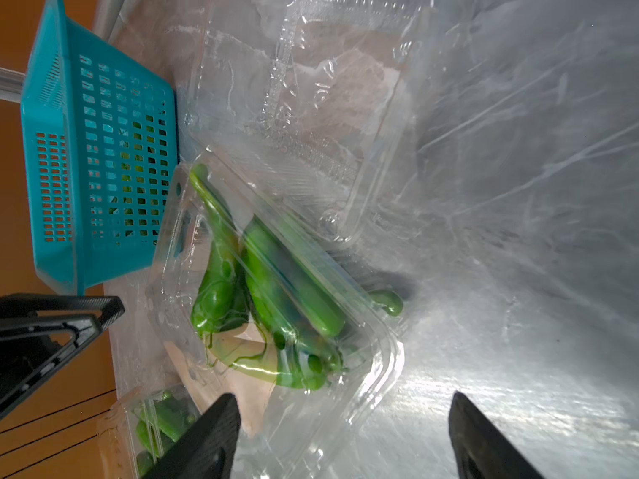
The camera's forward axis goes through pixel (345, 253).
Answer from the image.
Question: camera frame (x right, y down, z forward): where is the pepper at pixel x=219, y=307 relative to the fingertip point, in cm?
Answer: (-8.6, -1.2, 10.4)

